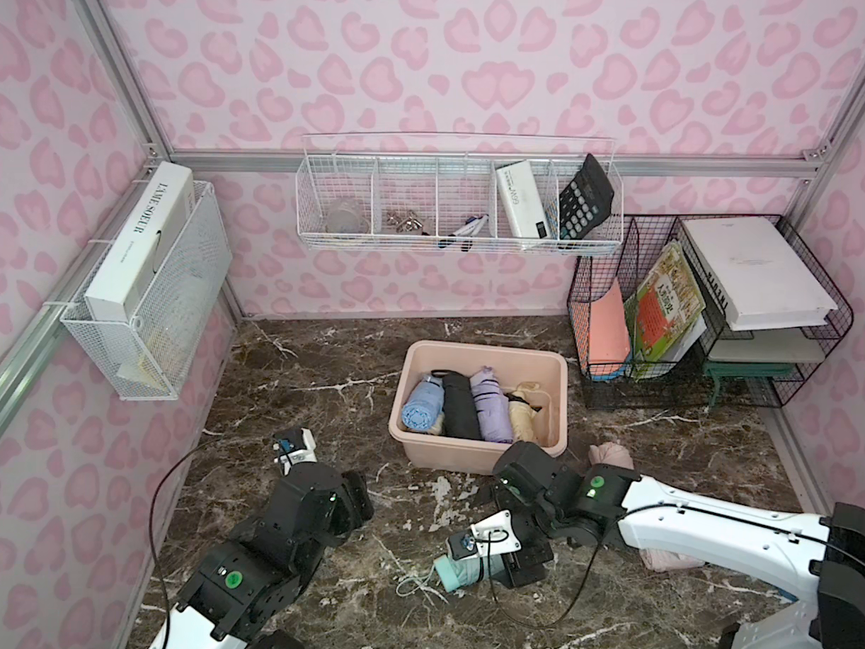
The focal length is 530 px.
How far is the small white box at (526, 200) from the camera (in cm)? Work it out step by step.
Edges: (513, 161), (538, 238)
Real span ≈ 14.0 cm
Span in pixels = √((538 − 513)² + (238 − 161)²) = 81 px
Distance = focal length × real span / span in pixels = 530 × 14.0 / 81 = 91.6 cm
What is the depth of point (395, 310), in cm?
126.3
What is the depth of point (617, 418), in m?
1.05
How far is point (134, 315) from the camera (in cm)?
69.6
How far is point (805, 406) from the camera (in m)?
1.06
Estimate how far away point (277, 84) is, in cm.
88.5
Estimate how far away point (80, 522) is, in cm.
77.7
